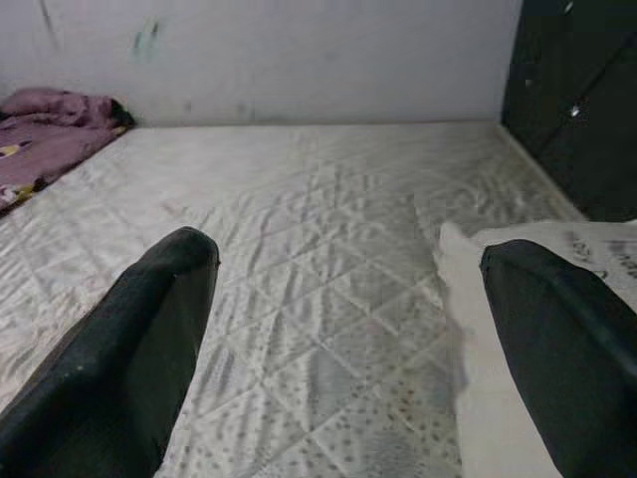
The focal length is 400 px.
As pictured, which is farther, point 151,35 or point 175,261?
point 151,35

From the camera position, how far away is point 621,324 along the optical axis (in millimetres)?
65

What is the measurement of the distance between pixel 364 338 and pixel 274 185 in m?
0.522

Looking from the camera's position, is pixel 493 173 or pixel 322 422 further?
pixel 493 173

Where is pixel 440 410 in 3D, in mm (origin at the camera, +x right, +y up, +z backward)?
(147, -214, -496)

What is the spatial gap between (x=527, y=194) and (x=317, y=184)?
0.479m

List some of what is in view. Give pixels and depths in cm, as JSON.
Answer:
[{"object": "pillow", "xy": [607, 255], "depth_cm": 46.4}]

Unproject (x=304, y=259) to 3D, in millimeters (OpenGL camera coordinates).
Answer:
(-29, -45, -751)

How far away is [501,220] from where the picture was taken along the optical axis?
2.724ft

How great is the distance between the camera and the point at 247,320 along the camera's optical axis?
0.631 meters

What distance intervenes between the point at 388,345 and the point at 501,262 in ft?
1.675

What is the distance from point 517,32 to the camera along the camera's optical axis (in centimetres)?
114.1

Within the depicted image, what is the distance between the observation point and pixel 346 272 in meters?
0.716

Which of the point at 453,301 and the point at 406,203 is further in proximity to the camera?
the point at 406,203

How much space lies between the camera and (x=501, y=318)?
0.097 m

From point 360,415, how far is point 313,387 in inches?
2.81

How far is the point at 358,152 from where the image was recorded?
1.145m

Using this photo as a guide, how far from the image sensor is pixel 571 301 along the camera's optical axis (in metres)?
0.071
